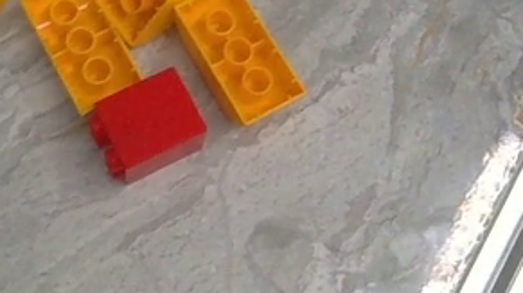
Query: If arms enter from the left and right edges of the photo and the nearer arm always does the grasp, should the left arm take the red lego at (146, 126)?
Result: yes
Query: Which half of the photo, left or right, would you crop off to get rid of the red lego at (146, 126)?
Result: left
